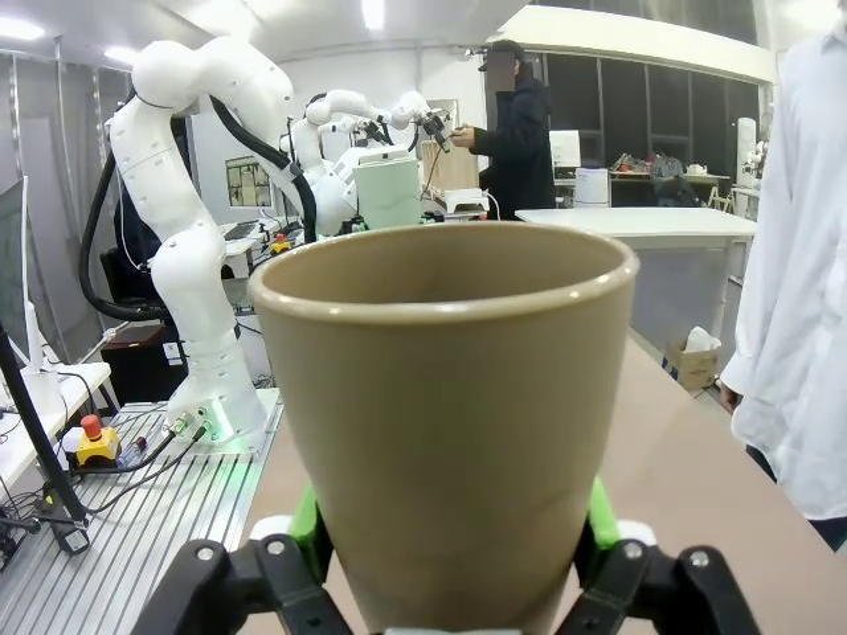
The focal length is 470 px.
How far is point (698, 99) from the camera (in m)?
5.094
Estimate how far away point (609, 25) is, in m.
4.838
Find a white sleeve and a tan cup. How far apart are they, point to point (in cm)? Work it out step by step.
White sleeve: at (772, 244), depth ≈ 65.1 cm
Tan cup: at (445, 356), depth ≈ 6.0 cm
Offset across the image ≈ 62.2 cm
Depth offset = 65.1 − 6.0 = 59.1 cm
Distance = √(offset across the image² + depth offset²) = √(62.2² + 59.1²) = 85.8 cm
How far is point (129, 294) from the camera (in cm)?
272.6
